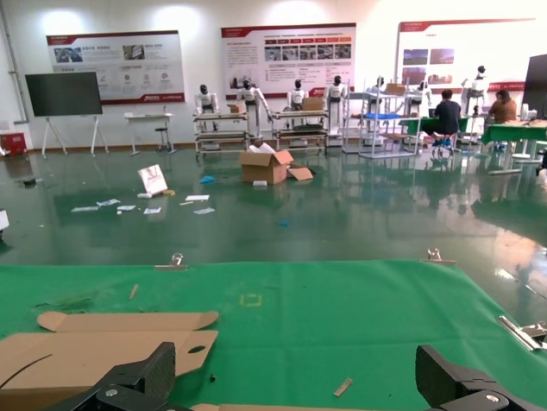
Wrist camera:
camera depth of point (93, 65) = 6.12 m
line length point (355, 164) to point (121, 98) = 4.48 m
point (305, 242) z-depth = 2.95 m
